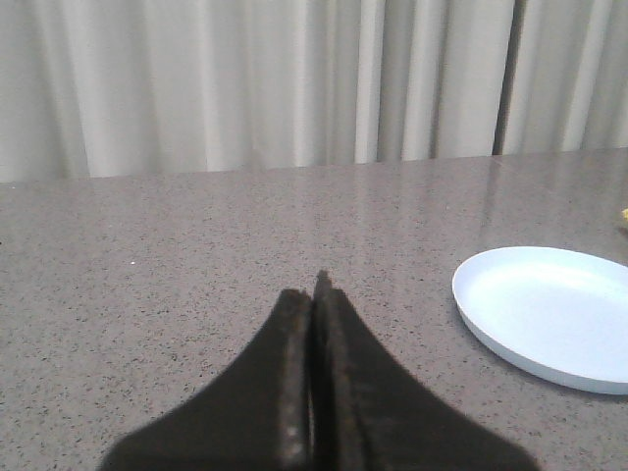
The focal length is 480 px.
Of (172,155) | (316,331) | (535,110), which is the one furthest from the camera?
(535,110)

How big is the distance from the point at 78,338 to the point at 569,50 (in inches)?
32.00

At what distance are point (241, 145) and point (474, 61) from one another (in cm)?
39.3

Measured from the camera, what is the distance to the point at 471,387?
330 mm

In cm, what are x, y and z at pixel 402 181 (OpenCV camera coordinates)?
(12.9, -4.8, 70.6)

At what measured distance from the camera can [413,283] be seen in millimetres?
449

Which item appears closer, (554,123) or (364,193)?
(364,193)

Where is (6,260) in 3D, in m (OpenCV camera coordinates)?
(-0.316, 0.048, 0.496)

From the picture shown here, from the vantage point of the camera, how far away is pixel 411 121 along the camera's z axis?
78.5 centimetres

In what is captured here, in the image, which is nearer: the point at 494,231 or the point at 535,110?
the point at 494,231

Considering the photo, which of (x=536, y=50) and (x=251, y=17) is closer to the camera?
(x=251, y=17)

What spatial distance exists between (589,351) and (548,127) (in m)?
0.582

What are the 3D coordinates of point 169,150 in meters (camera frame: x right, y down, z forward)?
(-0.227, -0.099, 0.753)

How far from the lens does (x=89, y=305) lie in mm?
422

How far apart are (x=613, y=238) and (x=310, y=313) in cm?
53.0

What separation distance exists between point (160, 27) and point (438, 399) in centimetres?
71.1

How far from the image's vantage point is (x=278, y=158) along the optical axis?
78.1 cm

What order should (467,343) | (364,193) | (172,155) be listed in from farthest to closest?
1. (172,155)
2. (364,193)
3. (467,343)

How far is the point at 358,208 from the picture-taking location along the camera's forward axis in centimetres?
61.2

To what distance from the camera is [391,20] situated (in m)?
0.723

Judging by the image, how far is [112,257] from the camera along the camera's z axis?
0.499 m

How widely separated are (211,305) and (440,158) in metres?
0.519

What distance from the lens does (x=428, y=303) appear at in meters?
0.419
